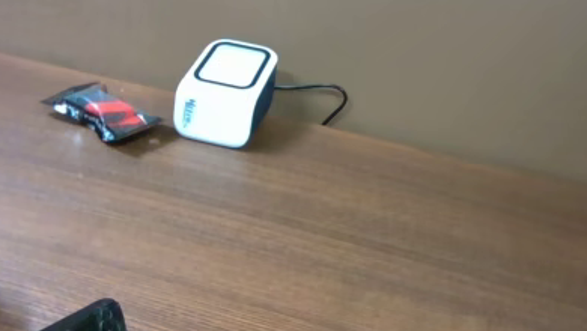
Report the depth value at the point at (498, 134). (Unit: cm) 60.6 cm
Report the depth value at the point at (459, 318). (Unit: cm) 36.2 cm
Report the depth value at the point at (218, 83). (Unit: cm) 55.5 cm
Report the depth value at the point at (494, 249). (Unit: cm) 44.5 cm
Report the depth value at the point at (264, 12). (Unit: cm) 62.6 cm
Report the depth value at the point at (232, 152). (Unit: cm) 55.6 cm
